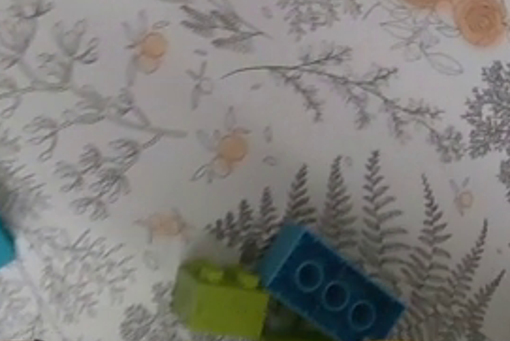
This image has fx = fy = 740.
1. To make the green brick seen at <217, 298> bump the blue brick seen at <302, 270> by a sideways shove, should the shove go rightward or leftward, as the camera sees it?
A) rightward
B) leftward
A
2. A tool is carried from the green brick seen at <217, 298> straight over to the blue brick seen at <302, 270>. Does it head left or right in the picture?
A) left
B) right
B
